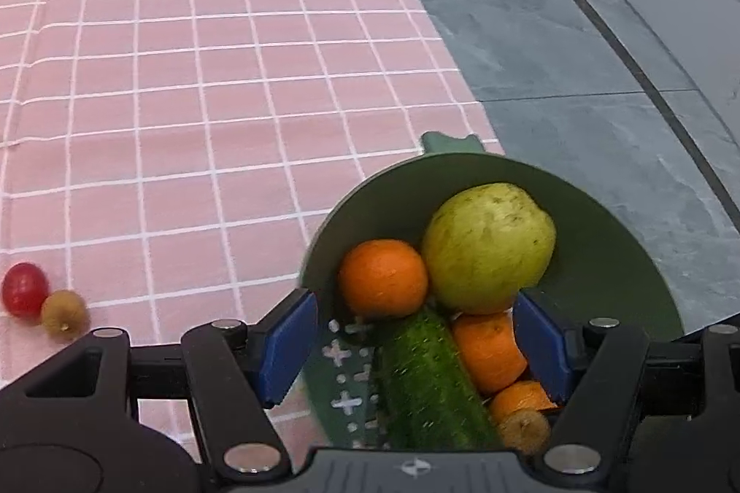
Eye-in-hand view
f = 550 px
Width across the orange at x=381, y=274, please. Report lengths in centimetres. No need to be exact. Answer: 4 centimetres
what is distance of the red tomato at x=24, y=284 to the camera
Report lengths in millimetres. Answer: 218 millimetres
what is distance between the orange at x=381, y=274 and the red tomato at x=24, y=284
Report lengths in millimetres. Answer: 184 millimetres
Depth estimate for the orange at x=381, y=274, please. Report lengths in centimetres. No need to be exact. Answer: 25 centimetres
